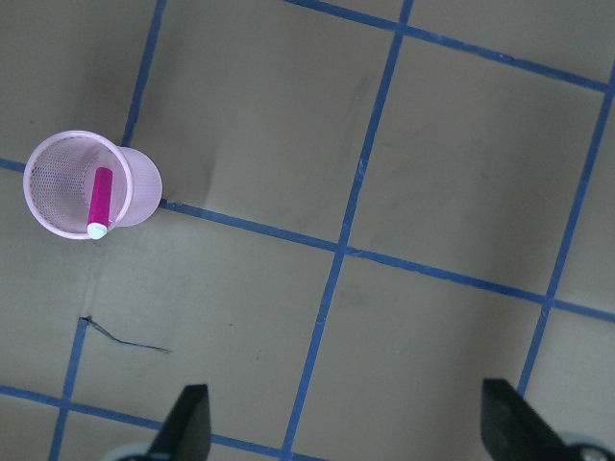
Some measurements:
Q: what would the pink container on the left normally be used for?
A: Holding drinks or small items
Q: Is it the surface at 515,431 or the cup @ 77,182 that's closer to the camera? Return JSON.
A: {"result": "surface at 515,431"}
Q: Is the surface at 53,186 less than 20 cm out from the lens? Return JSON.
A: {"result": false}
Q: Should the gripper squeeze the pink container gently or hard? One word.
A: Gently
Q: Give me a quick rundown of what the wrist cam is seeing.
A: A pale pink cup lies on its side at the left, with a short magenta stick-like item with a whitish end at its open mouth. The surface is grey with a grid of dark blue lines, plus a stray dark curved mark below the cup. Dark gripper fingertips show at the bottom edge, and the rest of the surface is mostly empty.
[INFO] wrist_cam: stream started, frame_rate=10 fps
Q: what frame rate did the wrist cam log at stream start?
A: 10 fps
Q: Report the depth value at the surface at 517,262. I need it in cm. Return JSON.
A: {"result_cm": 49}
